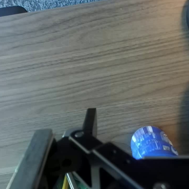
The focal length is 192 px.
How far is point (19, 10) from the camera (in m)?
0.280
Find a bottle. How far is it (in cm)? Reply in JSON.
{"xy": [151, 141], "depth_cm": 23.8}
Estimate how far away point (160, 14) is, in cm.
25.4
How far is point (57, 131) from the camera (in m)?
0.294
